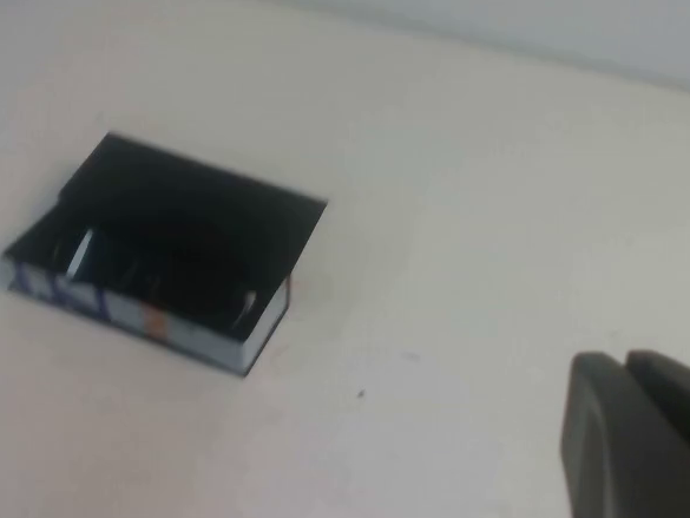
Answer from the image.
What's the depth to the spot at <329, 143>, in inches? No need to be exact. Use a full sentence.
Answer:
From where the picture was taken, the spot at <329, 143> is about 26 in away.
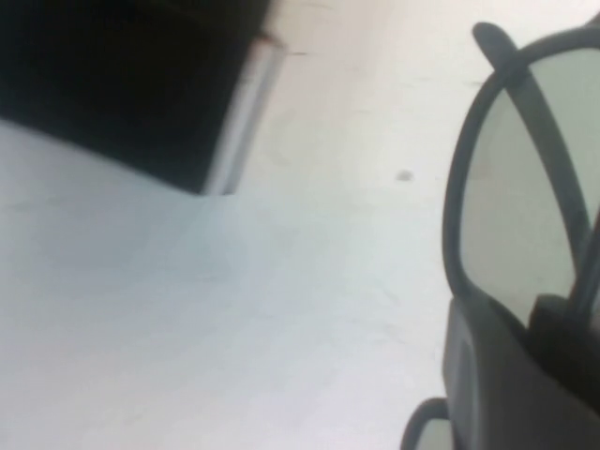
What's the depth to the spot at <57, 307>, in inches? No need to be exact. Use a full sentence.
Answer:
From where the picture was taken, the spot at <57, 307> is about 11 in away.
